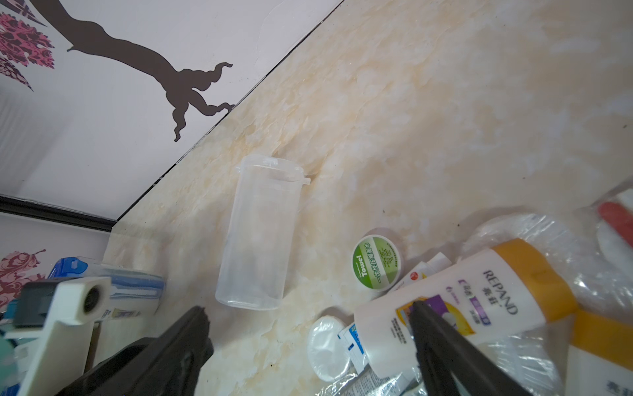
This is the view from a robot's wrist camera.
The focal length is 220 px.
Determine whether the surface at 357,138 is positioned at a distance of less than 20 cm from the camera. no
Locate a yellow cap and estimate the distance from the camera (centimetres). 535,277, 13.2 cm
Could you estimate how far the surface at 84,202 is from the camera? about 68.3 cm
